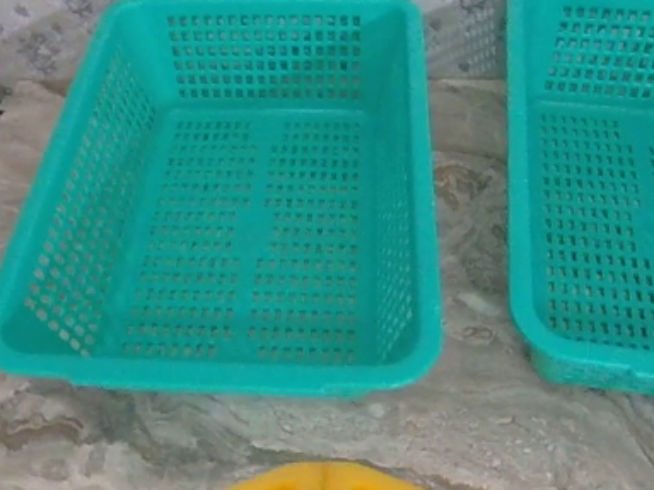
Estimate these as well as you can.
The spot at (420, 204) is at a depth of 42.0 centimetres.
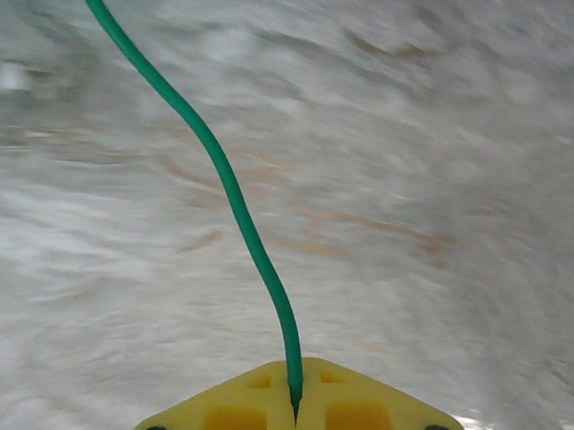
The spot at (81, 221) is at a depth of 21.7 centimetres.
